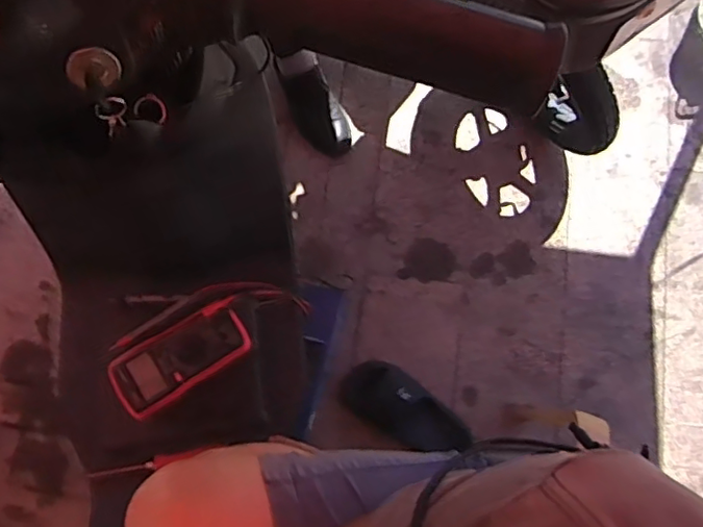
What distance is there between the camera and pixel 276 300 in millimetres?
911

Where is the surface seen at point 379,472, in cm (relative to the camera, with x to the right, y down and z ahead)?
(2.4, 18.0, 52.8)

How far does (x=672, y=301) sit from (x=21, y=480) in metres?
1.24

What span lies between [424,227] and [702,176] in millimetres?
576

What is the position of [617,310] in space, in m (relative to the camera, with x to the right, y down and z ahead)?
(0.509, 0.091, 1.158)

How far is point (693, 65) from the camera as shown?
1262 millimetres

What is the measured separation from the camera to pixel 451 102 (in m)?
1.24

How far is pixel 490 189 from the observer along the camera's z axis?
123.1 cm

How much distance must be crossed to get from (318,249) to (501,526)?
0.97m

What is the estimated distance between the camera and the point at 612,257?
1.19 meters

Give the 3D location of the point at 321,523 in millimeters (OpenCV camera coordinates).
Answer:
(-23, 202, 477)

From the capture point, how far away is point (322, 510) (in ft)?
1.58

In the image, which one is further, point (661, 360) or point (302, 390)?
point (661, 360)

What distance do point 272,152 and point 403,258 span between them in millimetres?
451

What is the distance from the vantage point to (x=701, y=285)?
116.2 centimetres

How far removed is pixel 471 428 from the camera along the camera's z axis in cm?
114.6

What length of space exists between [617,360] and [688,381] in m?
0.14

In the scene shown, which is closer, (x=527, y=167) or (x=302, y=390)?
(x=302, y=390)

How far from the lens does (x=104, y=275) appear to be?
0.91m

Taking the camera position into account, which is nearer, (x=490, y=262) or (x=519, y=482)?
(x=519, y=482)

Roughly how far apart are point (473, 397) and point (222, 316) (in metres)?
0.54

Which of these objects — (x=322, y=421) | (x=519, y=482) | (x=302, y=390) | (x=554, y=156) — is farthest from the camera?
(x=554, y=156)

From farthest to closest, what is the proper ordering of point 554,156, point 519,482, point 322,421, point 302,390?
point 554,156 → point 322,421 → point 302,390 → point 519,482
